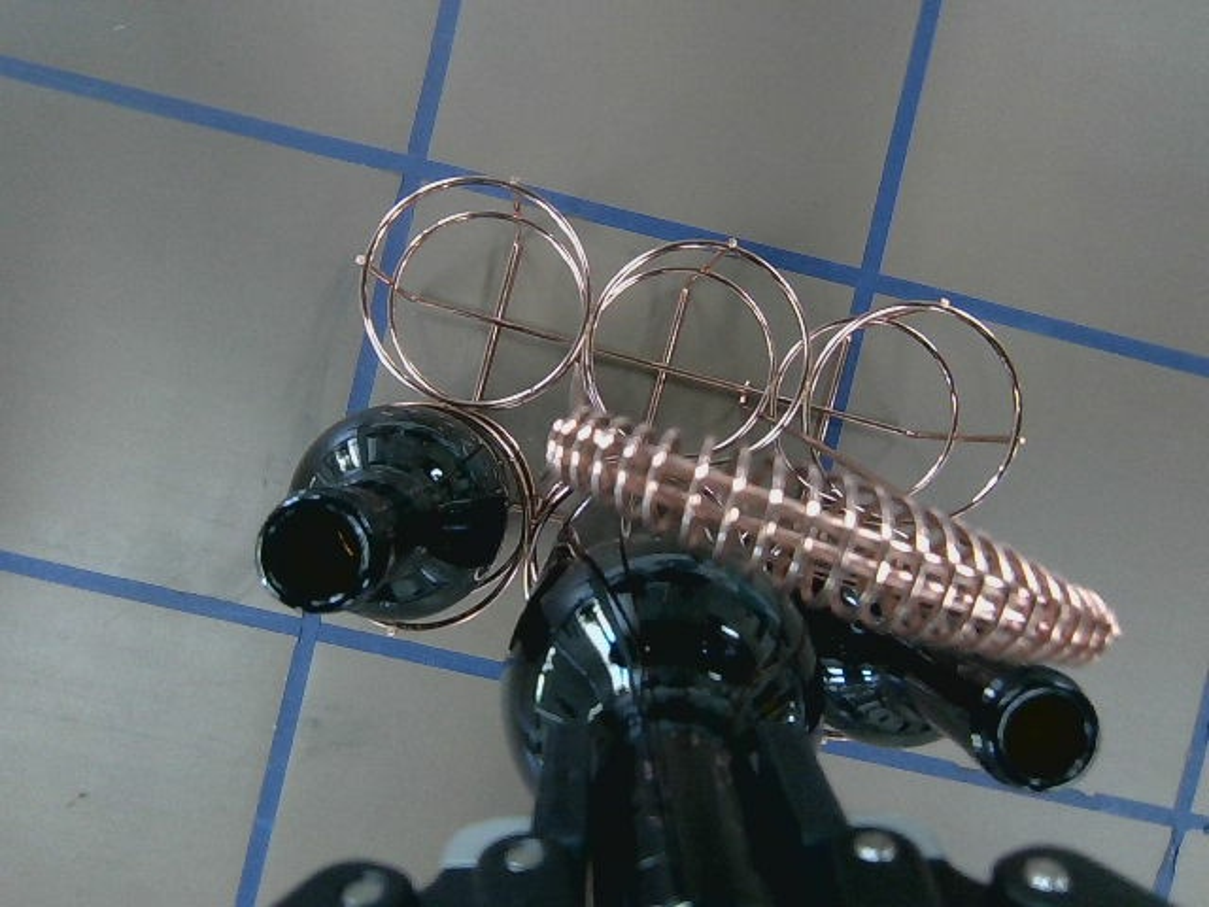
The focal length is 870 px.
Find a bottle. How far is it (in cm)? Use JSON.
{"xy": [388, 528], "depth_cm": 20.0}
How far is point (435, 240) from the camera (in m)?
0.436
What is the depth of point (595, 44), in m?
0.434
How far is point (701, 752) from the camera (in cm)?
14.2
